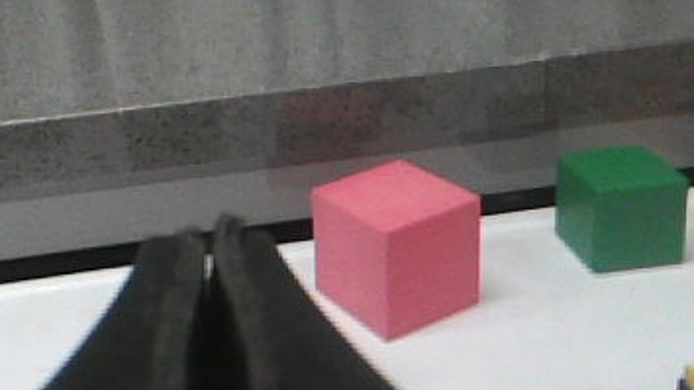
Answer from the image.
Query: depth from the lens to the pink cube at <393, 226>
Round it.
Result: 0.46 m.
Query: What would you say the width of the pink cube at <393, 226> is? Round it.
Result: 0.08 m.
